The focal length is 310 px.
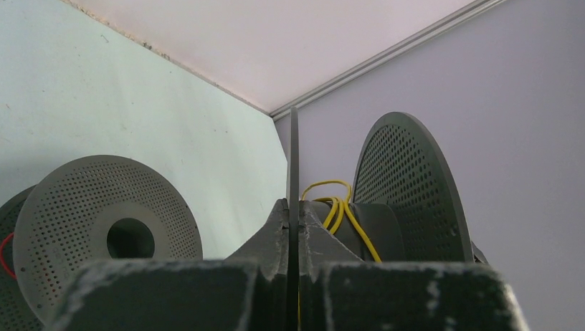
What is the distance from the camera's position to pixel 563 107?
752mm

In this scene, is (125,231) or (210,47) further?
(210,47)

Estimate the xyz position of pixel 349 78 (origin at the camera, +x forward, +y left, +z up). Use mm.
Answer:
(979, -182, 277)

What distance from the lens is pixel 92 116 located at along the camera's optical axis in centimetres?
42.2

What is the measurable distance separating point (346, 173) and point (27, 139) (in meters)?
0.780

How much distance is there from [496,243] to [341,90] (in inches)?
24.43

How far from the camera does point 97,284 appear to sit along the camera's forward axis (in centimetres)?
3.3

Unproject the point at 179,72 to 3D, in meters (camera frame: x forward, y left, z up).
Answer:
(0.654, 0.238, 0.197)

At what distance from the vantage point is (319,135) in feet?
3.344

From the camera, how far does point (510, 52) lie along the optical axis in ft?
2.659

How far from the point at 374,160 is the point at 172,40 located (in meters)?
0.567

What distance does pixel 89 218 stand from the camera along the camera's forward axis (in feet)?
0.955

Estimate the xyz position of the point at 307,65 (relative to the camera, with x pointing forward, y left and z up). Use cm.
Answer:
(88.0, -4.2, 28.5)

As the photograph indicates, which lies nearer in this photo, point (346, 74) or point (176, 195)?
point (176, 195)

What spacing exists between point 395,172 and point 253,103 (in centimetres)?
83.8

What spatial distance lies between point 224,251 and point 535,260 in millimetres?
748

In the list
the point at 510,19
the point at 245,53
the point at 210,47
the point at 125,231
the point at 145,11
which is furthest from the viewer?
the point at 510,19

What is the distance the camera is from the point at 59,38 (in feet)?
1.399

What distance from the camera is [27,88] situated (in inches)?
14.17

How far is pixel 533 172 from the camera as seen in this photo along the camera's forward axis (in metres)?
0.762

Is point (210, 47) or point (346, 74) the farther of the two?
point (346, 74)

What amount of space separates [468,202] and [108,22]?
0.910 meters

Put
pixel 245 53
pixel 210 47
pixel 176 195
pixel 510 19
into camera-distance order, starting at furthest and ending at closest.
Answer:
pixel 510 19
pixel 245 53
pixel 210 47
pixel 176 195
